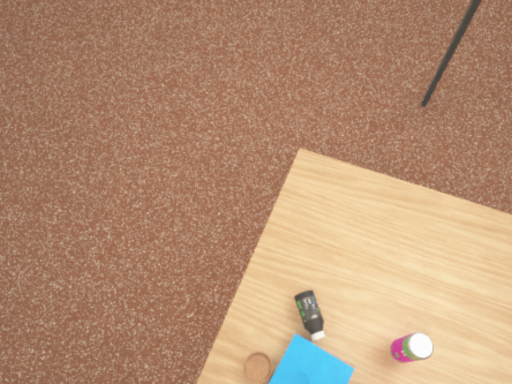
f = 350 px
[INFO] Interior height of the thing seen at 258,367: 1.0 centimetres
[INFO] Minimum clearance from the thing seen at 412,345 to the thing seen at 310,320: 15.6 centimetres
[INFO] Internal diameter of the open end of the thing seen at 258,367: 6.2 centimetres
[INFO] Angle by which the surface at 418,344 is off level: 0 deg
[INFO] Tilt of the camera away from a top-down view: 29 deg
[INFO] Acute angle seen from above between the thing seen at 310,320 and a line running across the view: 74 deg
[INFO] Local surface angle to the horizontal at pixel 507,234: 0 deg
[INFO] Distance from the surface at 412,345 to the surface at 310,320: 22.4 centimetres
